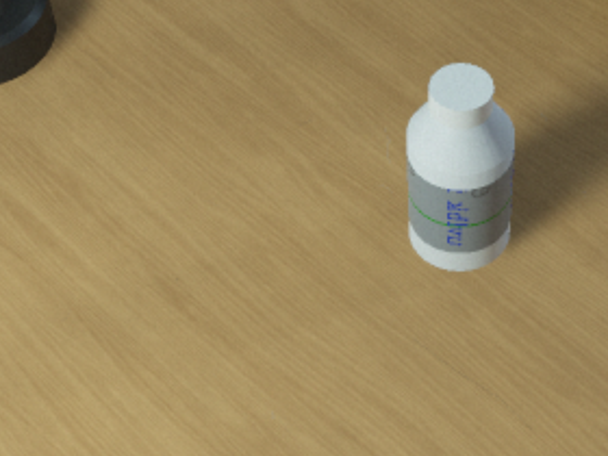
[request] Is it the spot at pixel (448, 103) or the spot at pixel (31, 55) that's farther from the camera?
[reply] My answer is the spot at pixel (31, 55).
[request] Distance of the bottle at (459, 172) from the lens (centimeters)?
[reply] Around 73.9 centimeters.
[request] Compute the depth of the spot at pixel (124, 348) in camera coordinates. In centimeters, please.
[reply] The depth is 78.5 centimeters.
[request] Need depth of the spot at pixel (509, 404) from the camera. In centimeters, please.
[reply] The depth is 75.0 centimeters.
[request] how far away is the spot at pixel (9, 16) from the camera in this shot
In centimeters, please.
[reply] 88.3 centimeters from the camera.
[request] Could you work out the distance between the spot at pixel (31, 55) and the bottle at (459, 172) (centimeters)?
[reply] It's about 28.3 centimeters.
